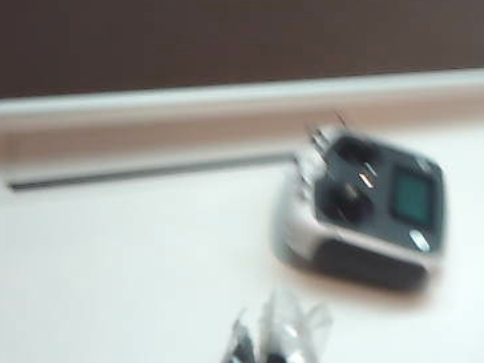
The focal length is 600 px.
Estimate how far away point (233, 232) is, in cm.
56.5
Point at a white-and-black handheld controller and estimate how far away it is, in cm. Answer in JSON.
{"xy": [366, 212], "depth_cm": 53.5}
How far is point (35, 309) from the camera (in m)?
0.47
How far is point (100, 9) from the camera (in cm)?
61.5
